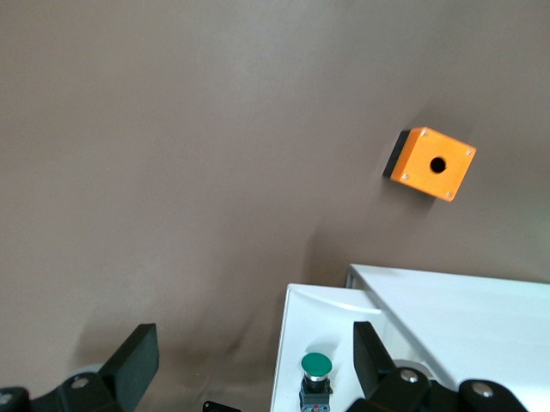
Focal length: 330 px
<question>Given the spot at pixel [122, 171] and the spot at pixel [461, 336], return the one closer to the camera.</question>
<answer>the spot at pixel [461, 336]</answer>
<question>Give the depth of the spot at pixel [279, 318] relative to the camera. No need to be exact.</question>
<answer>Maybe 514 millimetres.</answer>
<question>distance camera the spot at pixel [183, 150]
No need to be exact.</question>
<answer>It's roughly 459 millimetres from the lens.</answer>
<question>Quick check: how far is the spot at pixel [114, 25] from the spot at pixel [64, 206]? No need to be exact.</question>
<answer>Straight line: 253 millimetres.</answer>
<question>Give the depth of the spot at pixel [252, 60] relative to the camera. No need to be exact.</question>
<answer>Depth: 441 millimetres.</answer>
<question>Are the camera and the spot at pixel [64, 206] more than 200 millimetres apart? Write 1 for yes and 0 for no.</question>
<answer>1</answer>
